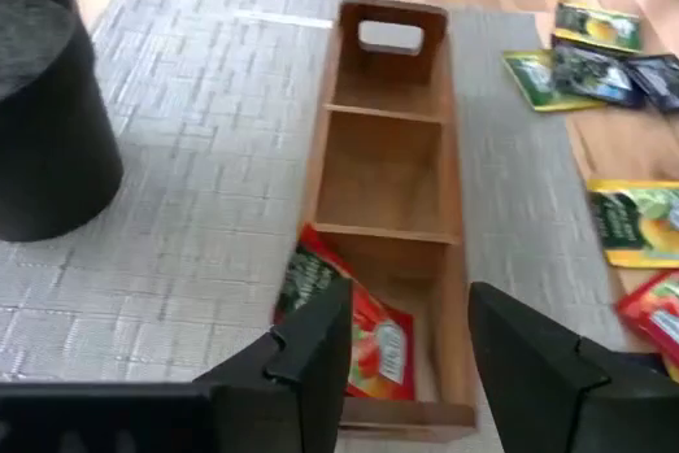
Question: Report fingertip-to-tray located at (387, 174) range.
Options: 166mm | 87mm | 315mm
Answer: 166mm

